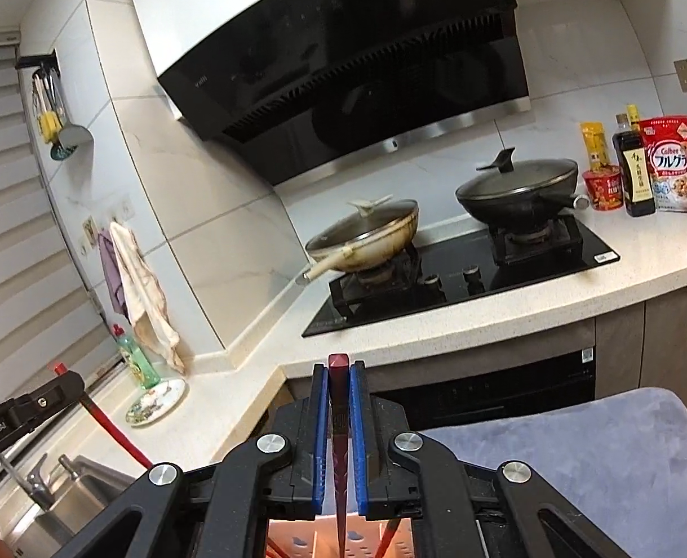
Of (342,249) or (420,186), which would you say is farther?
(420,186)

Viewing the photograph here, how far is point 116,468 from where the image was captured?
56.7 centimetres

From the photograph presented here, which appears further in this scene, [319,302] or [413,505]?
[319,302]

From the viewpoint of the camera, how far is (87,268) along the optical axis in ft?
2.91

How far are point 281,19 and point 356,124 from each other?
39.9 centimetres

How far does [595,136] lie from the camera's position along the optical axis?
0.80 metres

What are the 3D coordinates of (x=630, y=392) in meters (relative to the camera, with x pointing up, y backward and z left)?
(-0.160, -0.357, -0.417)

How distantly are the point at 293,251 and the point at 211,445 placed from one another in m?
0.80

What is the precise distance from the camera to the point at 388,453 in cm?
7.4

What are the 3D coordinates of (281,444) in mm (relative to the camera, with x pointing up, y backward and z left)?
(-39, -74, 14)

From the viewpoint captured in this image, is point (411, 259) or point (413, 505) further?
point (411, 259)

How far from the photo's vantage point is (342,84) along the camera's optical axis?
0.84 m

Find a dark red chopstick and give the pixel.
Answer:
(340, 474)

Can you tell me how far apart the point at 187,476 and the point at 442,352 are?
61.9 cm

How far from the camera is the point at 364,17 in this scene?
61.8 centimetres

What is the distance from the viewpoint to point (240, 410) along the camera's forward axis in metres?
0.64

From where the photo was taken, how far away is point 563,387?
603 mm

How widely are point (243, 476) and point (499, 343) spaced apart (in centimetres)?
62.9
